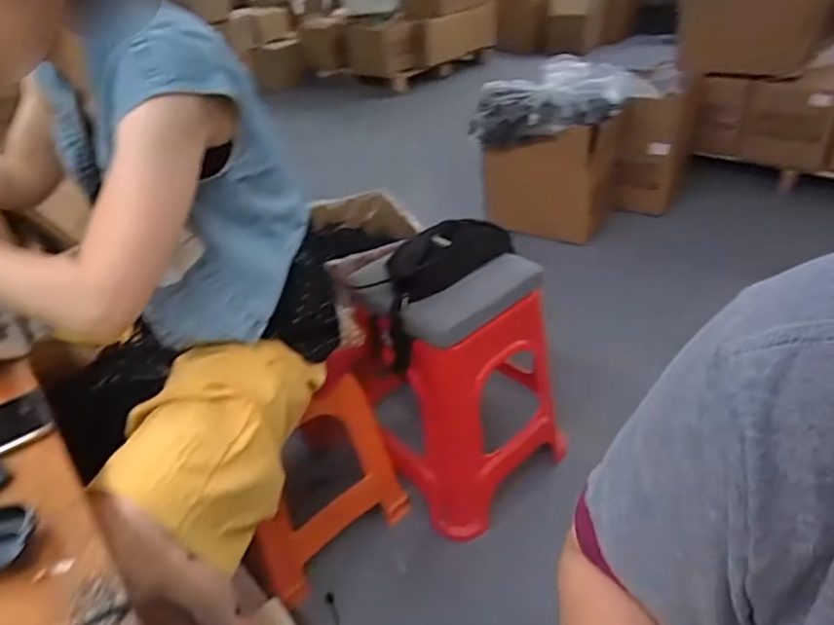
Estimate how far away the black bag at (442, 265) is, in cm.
109.7
